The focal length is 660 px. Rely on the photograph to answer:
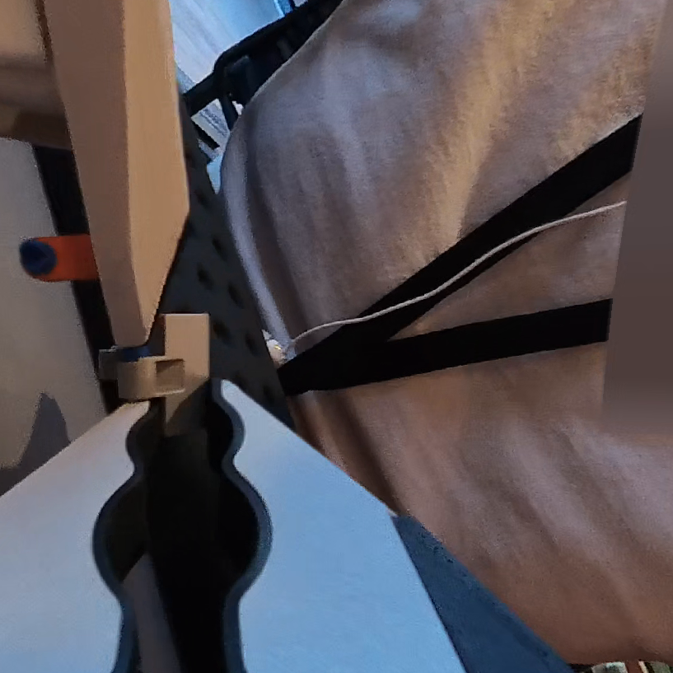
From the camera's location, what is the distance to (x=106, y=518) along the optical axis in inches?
3.45

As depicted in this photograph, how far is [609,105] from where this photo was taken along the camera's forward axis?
29.0cm

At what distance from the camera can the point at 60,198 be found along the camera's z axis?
0.671 ft

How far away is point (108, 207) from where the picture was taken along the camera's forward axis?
0.106 metres

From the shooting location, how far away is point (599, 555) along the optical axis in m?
0.268

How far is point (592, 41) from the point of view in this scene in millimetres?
297
